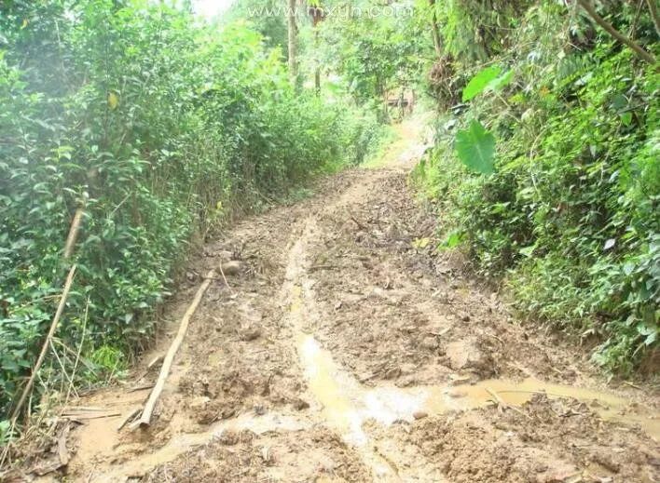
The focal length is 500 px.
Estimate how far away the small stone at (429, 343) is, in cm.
453.3
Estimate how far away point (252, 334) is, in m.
5.031
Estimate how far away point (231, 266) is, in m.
6.629
